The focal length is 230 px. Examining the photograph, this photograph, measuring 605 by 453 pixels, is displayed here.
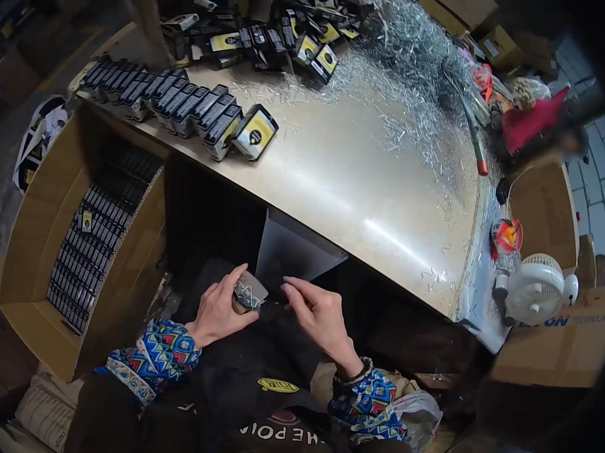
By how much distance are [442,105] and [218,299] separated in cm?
71.6

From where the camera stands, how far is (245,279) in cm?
35.9

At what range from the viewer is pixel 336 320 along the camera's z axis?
29.8cm

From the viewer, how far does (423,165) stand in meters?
0.435

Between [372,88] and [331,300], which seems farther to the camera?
[372,88]

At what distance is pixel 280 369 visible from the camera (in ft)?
1.337

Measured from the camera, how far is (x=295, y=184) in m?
0.353

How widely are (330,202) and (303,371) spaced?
38.1cm

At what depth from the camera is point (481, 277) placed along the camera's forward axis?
0.455m

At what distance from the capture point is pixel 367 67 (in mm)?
446

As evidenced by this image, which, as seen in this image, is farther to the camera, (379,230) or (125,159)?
(125,159)

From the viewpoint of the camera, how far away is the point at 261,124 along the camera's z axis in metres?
0.313

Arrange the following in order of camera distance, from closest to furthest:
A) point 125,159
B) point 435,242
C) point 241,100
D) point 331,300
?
1. point 331,300
2. point 241,100
3. point 435,242
4. point 125,159

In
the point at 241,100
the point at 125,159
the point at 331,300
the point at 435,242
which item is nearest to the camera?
the point at 331,300

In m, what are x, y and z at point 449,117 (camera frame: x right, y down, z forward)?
(0.425, -0.304, 0.504)

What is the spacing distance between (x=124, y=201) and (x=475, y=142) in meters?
0.900

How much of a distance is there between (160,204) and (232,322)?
0.883 feet

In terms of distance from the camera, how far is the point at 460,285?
0.421 meters

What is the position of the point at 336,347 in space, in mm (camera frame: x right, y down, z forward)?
(51, 168, 290)

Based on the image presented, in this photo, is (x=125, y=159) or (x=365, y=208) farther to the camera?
(x=125, y=159)

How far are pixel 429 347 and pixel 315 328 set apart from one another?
764 mm

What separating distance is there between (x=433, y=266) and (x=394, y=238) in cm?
11.6

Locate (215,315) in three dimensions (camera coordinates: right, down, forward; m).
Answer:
(-0.136, 0.142, 0.329)
